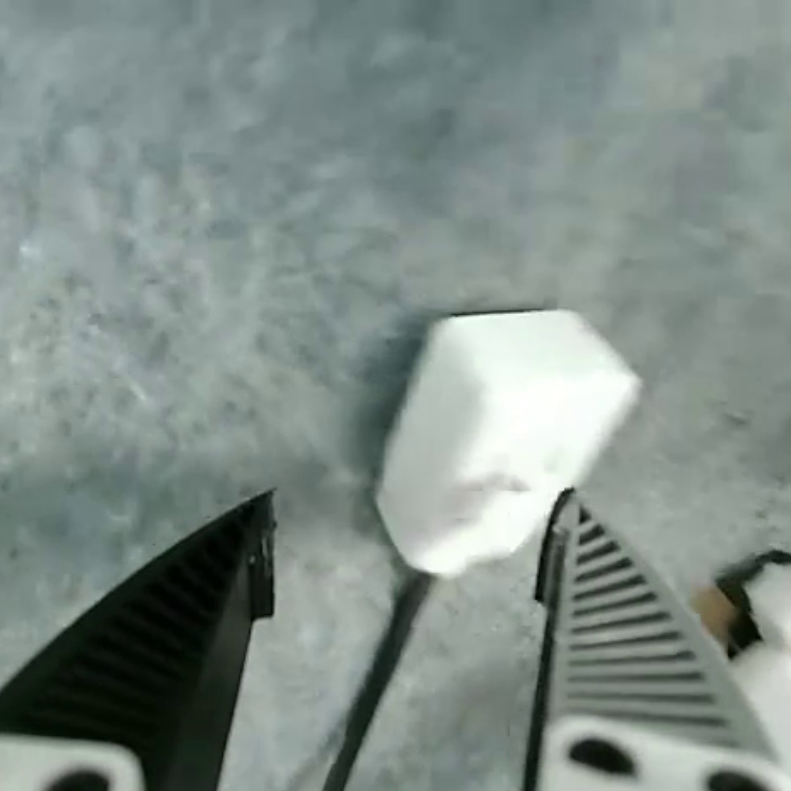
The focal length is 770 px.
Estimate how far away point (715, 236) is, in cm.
14.4
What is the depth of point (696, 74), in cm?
12.7
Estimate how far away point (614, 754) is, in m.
0.074
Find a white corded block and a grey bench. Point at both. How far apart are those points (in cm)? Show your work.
White corded block: pixel (498, 428), depth ≈ 12.3 cm
Grey bench: pixel (31, 256), depth ≈ 12.1 cm
Offset across the image ≈ 7.8 cm
Depth offset = 12.3 - 12.1 = 0.2 cm
Total distance = √(offset across the image² + depth offset²) = √(7.8² + 0.2²) = 7.8 cm
